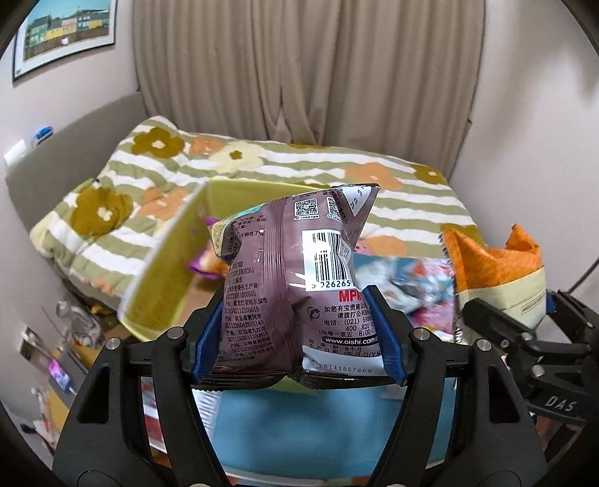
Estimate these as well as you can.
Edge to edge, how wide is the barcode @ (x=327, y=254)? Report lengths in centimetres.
2.0 cm.
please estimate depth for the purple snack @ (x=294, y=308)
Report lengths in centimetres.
8.7 cm.
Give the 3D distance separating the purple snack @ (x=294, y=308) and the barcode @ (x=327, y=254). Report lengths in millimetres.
26 mm.
